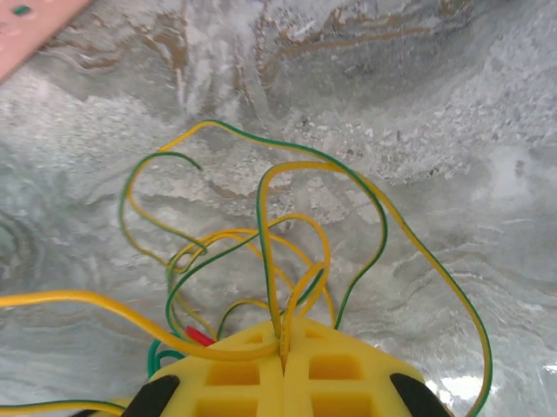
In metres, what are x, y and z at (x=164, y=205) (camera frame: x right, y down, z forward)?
(-0.056, -0.002, 0.166)

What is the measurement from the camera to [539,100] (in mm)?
108

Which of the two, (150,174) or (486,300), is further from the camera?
(150,174)

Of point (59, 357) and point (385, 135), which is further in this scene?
point (59, 357)

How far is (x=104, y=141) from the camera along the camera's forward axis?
0.18m

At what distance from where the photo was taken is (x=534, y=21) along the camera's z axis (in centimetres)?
10.8

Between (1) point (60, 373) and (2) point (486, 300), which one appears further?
(1) point (60, 373)

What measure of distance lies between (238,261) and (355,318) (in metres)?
0.06

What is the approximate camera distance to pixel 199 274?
160mm

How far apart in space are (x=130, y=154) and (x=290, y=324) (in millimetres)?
131

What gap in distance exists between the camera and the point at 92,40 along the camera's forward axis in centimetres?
18.0

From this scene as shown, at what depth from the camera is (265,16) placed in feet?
0.47

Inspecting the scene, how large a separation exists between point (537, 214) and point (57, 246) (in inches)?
9.14

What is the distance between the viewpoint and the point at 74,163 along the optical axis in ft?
0.62

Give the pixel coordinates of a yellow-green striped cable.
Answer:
(265, 234)

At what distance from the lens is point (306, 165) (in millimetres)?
138

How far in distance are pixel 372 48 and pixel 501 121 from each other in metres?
0.05

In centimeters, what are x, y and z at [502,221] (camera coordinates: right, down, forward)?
(7.5, 0.4, 11.3)
